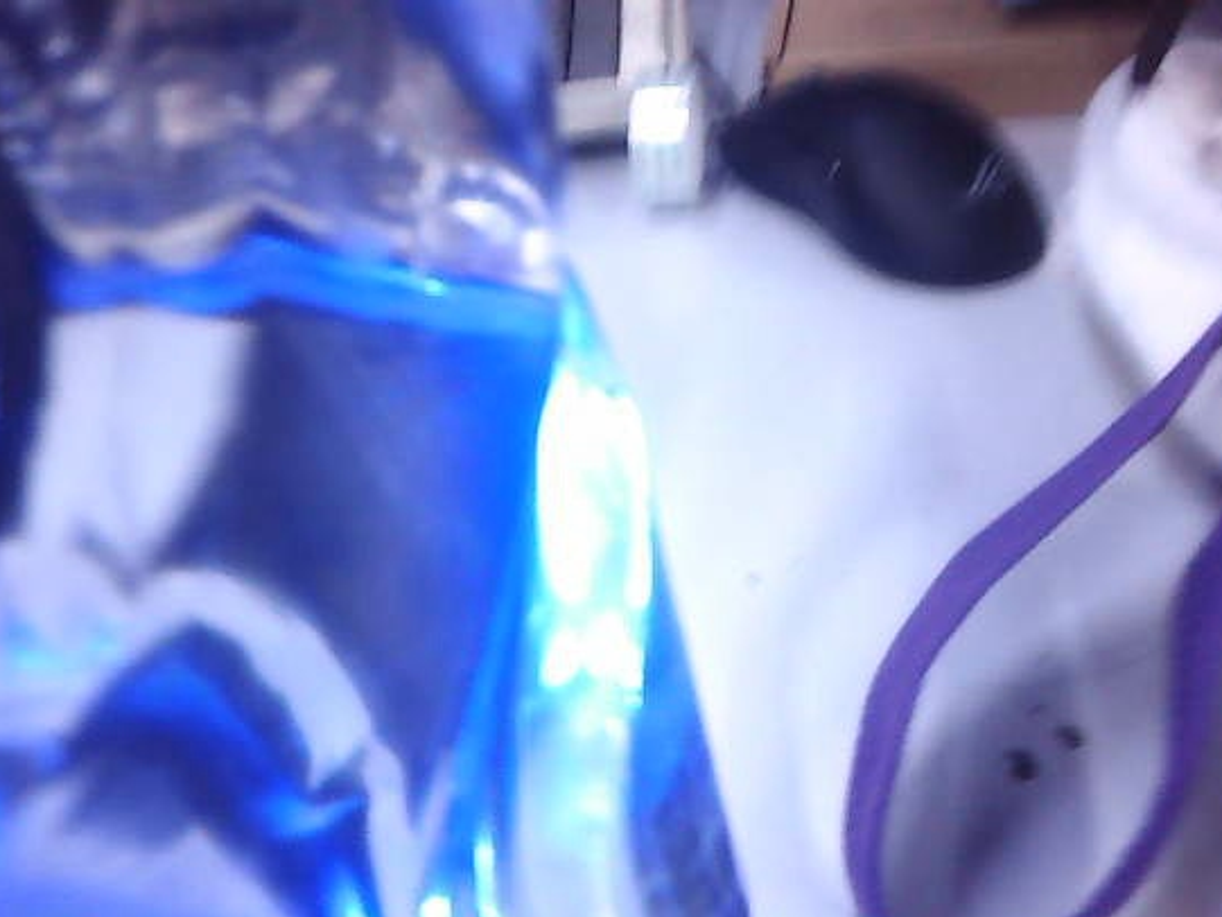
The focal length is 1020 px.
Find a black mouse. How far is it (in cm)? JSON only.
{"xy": [900, 170], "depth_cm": 30.9}
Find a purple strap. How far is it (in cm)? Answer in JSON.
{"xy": [1220, 574], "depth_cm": 16.7}
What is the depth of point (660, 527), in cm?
25.6
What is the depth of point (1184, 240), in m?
0.24
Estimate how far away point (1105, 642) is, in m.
0.21
